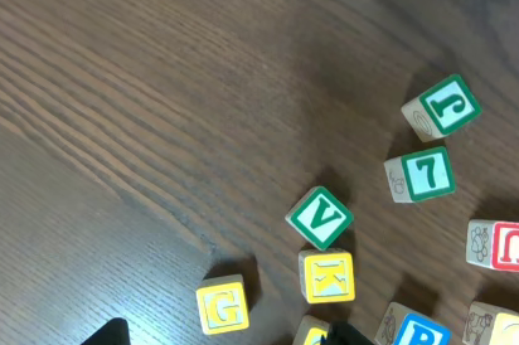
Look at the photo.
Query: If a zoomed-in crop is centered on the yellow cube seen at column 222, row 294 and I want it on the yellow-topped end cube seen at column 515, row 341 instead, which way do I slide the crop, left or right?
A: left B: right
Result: B
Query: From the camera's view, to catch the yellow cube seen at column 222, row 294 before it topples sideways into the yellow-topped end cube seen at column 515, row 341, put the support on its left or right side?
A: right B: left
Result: A
